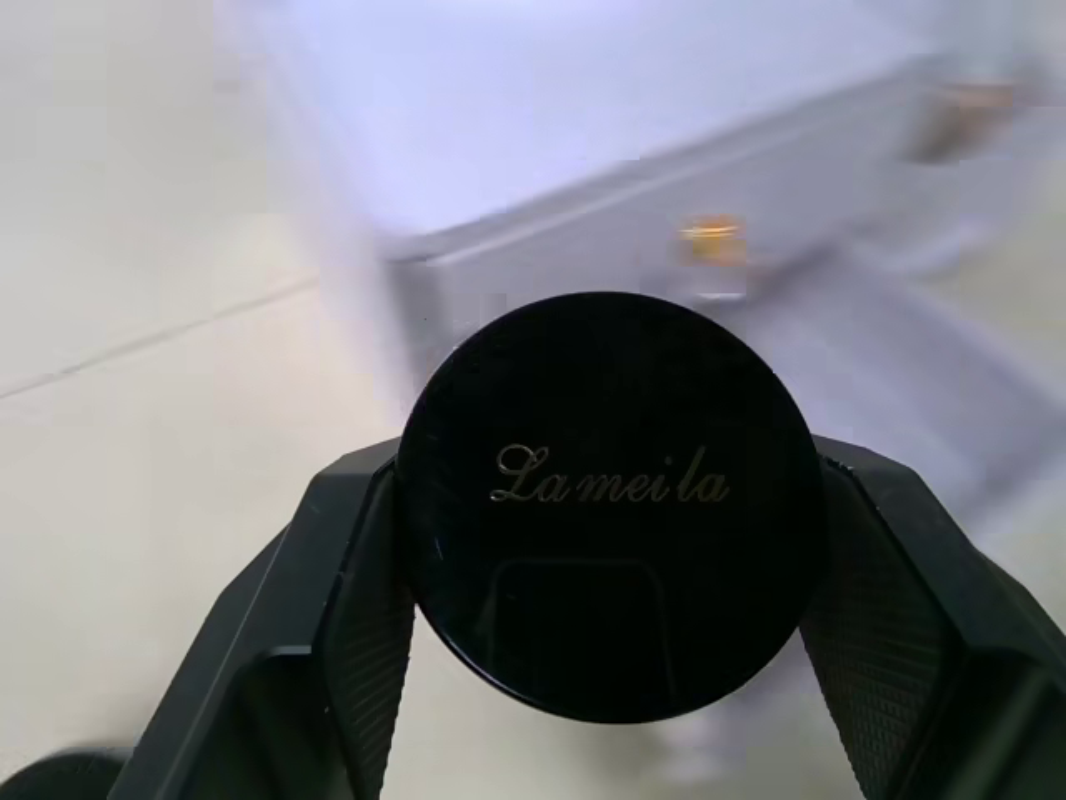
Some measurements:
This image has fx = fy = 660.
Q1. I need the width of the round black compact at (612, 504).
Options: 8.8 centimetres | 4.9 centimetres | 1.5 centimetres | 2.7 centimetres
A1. 4.9 centimetres

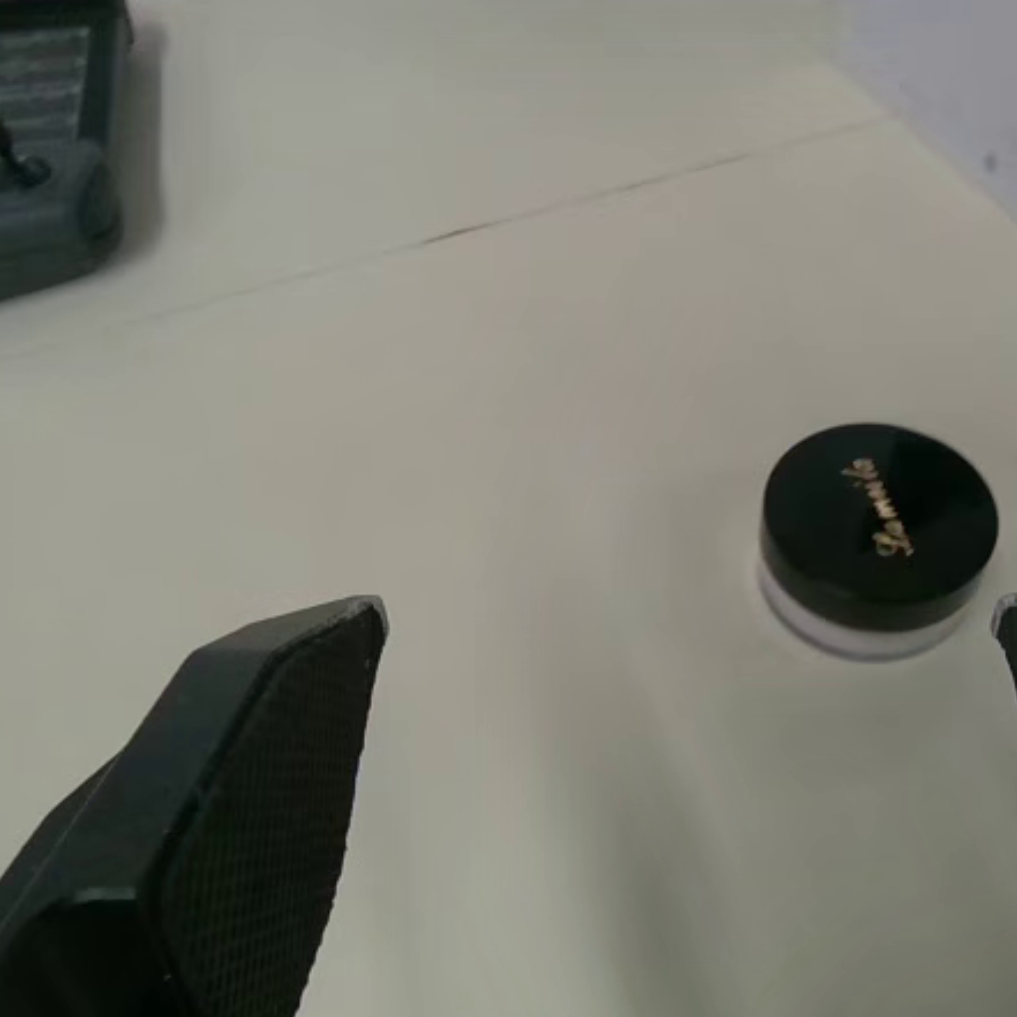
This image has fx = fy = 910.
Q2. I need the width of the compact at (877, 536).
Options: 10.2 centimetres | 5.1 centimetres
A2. 5.1 centimetres

